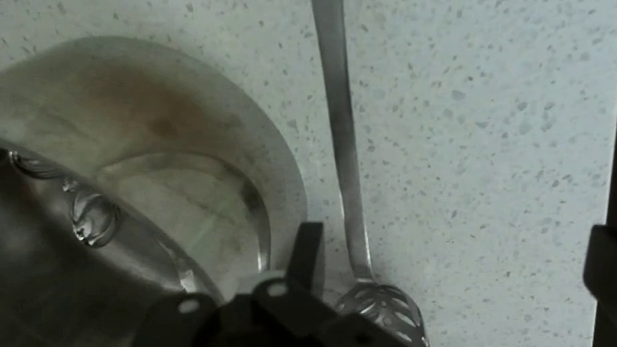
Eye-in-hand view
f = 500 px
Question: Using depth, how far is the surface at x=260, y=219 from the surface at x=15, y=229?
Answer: About 16.8 centimeters.

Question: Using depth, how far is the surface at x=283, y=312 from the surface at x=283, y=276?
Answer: About 1.4 centimeters.

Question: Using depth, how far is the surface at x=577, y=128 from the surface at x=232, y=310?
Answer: About 16.5 centimeters.

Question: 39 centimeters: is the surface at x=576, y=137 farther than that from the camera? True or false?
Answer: False.

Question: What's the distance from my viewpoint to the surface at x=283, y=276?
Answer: About 11.8 centimeters.

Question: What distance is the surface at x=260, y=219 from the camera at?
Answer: About 20.7 centimeters.

